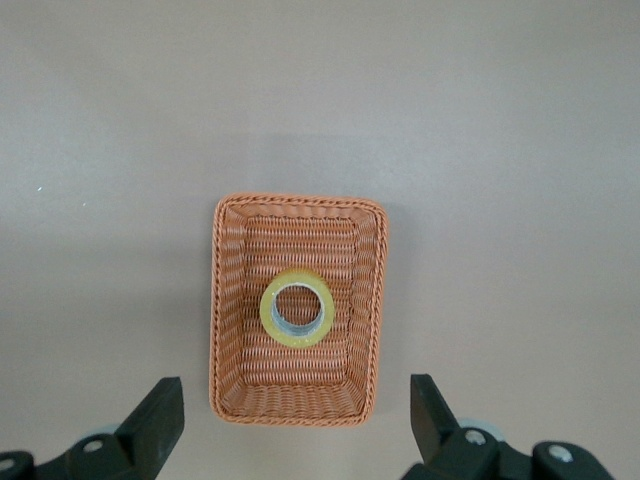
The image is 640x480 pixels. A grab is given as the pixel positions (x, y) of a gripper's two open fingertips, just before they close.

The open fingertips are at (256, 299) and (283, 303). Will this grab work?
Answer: Yes

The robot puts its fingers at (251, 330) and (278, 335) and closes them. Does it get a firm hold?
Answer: No

